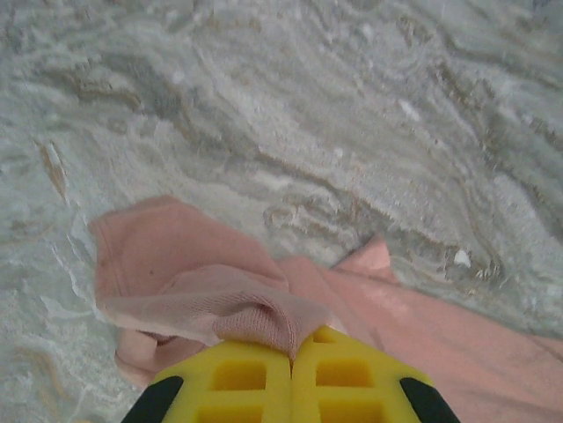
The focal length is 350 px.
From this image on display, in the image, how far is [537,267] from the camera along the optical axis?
40.3cm

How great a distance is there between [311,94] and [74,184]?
0.805 ft

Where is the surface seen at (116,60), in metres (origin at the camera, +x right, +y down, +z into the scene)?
(-0.159, -0.142, 0.321)

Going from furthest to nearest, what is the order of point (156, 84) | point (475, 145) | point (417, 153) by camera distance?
point (475, 145) > point (417, 153) > point (156, 84)

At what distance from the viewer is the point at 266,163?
338mm

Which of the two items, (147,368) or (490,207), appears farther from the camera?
(490,207)

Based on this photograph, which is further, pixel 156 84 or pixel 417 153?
pixel 417 153

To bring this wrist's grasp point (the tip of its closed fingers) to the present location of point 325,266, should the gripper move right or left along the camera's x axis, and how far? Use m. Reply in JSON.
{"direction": "right", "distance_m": 0.037}

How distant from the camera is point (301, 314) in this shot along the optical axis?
0.08m

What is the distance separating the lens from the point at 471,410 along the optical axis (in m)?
0.32

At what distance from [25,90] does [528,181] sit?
1.814 ft

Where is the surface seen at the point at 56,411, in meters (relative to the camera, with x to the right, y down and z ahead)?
(-0.166, 0.144, 0.247)

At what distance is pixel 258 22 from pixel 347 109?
137mm

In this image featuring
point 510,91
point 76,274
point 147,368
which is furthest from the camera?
point 510,91

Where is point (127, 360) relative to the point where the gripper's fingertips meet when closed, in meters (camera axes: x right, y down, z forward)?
(-0.118, 0.075, 0.160)

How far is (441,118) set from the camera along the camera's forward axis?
41.7 centimetres

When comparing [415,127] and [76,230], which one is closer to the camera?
[76,230]

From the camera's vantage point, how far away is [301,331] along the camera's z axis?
77mm

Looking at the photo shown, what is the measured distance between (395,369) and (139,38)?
370 mm

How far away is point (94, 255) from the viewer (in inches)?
10.92

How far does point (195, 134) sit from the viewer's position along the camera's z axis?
12.82 inches

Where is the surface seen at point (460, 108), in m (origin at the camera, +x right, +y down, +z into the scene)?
(0.219, -0.129, 0.430)

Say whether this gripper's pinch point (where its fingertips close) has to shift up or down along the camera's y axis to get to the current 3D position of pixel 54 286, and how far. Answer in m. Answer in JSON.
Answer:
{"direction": "down", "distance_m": 0.023}

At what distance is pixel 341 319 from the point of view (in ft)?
0.97

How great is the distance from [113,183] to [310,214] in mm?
179

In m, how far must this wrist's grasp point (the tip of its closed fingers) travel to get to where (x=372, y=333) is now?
0.24

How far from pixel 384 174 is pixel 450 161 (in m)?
0.09
